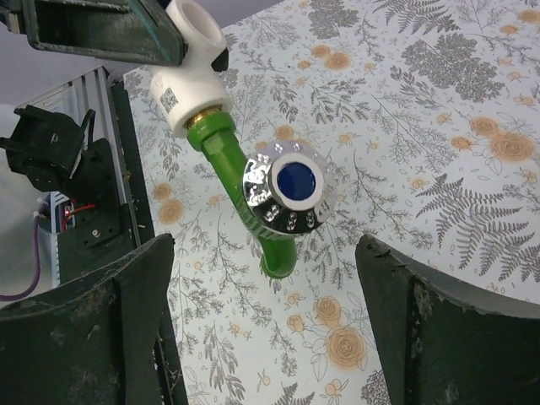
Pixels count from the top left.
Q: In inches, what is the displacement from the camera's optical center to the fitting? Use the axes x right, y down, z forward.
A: (-1.6, -2.6, 6.6)
